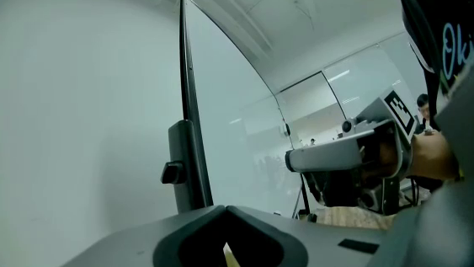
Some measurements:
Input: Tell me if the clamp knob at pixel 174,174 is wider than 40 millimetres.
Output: No
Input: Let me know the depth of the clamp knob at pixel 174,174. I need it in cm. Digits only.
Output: 11.6
